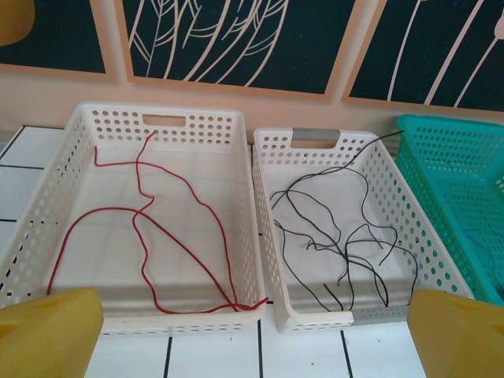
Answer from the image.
**Question:** State the distance between the gripper fingertips and the white basket near (280, 163).
A: 0.676 meters
B: 0.442 meters
**Answer:** B

